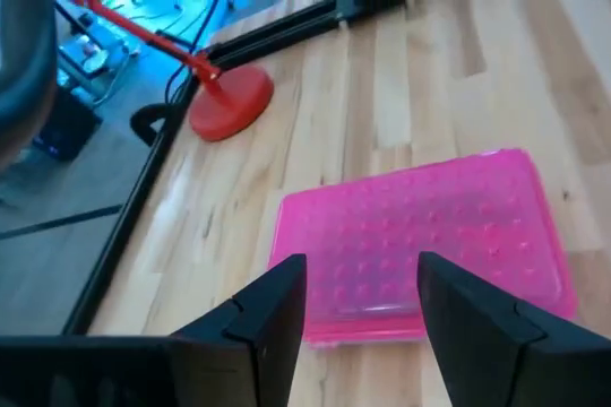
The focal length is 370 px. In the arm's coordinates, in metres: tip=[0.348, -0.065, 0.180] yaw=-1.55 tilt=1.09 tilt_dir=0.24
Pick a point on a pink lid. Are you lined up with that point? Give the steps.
Pink lid: pixel (419, 237)
Spot straight below the gripper: (456, 402)
Error right in the picture: about 0.004 m
Error up in the picture: about 0.090 m
Picture right, in the arm's axes = (cos(yaw), sin(yaw)) = (cos(-1.55), sin(-1.55)) = (0.021, -1.000)
Picture up, in the arm's axes = (-sin(yaw), cos(yaw)) = (1.000, 0.021)
Move = error right * picture right + error up * picture up = 0.004 * (0.021, -1.000) + 0.090 * (1.000, 0.021) = (0.090, -0.002) m
New position = tip + move = (0.348, -0.065) + (0.090, -0.002) = (0.438, -0.067) m
Length of the move = sqrt(0.090^2 + (-0.002)^2) = 0.090 m
Lined up (within 0.02 m)? 0.090 >= 0.02, so no
